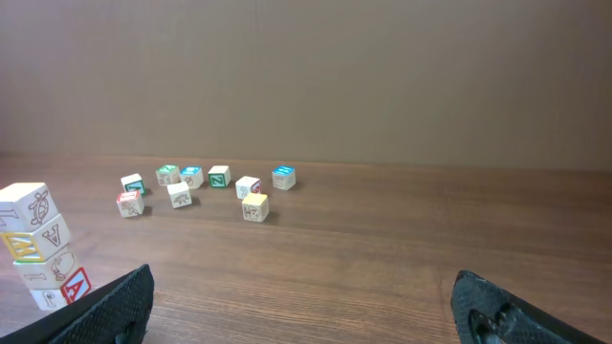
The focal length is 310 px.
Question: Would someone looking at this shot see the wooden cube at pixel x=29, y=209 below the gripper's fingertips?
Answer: No

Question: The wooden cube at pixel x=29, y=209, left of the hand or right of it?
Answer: Left

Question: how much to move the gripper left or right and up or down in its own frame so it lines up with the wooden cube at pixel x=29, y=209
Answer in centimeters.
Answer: Left by 22.2 cm, down by 6.0 cm

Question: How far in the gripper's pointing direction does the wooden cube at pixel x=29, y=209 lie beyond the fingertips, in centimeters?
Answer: About 13.9 cm

